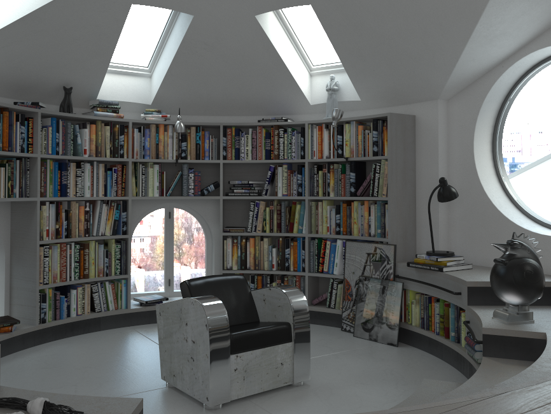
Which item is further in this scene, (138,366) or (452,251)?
(452,251)

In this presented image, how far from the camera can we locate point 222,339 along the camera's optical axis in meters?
3.53

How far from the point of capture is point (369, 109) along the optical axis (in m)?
5.70

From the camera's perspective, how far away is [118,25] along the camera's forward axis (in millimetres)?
4837

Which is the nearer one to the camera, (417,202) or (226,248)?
(417,202)

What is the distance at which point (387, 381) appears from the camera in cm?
405

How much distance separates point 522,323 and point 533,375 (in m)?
1.03

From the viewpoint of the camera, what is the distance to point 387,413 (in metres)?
1.69

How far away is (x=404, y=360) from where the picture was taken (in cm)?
454

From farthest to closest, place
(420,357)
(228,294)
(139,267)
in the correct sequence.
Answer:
(139,267), (420,357), (228,294)

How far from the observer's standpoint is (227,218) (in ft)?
20.4

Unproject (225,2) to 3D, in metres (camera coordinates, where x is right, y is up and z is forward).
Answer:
(-0.44, 1.81, 4.89)

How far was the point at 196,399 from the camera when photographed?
11.8 feet

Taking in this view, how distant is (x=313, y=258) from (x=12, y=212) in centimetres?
287

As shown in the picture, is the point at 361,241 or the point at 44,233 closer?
the point at 44,233

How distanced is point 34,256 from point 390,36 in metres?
3.58

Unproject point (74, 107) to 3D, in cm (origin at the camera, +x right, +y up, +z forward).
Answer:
(-200, 99, 557)

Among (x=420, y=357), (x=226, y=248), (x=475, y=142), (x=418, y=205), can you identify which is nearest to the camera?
(x=420, y=357)

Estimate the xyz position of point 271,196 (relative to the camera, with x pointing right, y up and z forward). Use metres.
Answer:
(-0.04, 0.11, 5.86)

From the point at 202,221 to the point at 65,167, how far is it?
1682 millimetres

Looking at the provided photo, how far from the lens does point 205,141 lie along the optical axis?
5888mm

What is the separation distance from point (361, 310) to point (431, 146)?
5.36ft

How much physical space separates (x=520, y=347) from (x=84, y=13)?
4.00 meters
